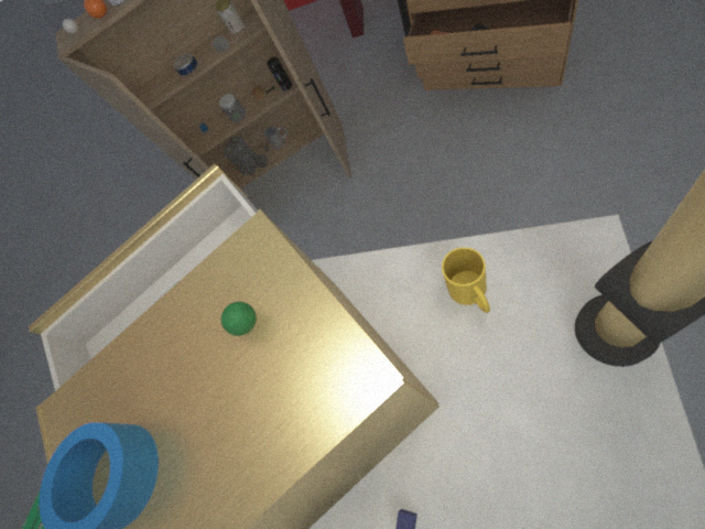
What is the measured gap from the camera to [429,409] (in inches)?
22.95

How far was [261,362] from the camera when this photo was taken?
17.28 inches

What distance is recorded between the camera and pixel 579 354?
59.7 cm

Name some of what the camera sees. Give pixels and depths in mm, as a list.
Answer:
- mug (465, 272): 703 mm
- ball (238, 319): 429 mm

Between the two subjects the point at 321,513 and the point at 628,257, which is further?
the point at 321,513

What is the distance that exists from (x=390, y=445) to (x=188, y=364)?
12.57 inches

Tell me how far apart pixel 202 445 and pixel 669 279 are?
0.487 m

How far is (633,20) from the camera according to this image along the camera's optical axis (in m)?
1.587

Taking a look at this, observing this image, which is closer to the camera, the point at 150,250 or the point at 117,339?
the point at 117,339

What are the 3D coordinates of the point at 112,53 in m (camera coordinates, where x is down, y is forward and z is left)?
(-0.765, 1.398, 0.869)

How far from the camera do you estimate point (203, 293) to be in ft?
1.662

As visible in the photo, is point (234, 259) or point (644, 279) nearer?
point (644, 279)

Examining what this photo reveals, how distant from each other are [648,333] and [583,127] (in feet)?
4.347

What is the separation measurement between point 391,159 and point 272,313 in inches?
54.04

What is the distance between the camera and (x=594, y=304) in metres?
0.587

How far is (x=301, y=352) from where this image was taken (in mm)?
428

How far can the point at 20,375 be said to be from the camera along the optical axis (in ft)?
6.236

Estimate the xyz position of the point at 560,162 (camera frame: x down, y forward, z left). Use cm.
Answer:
(-38.1, 144.0, -77.6)
